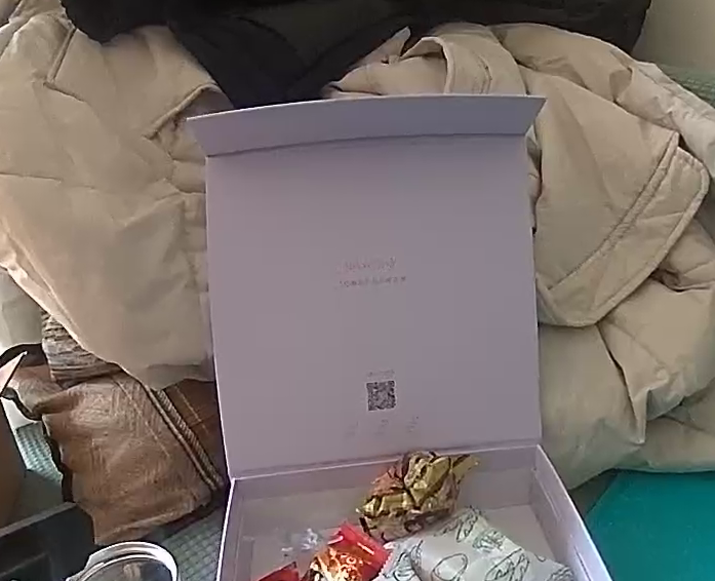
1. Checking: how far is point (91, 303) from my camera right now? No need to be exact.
approximately 40 cm
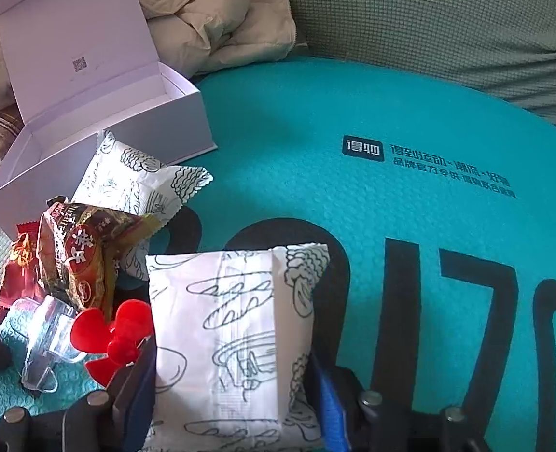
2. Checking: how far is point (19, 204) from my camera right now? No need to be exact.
approximately 19 cm
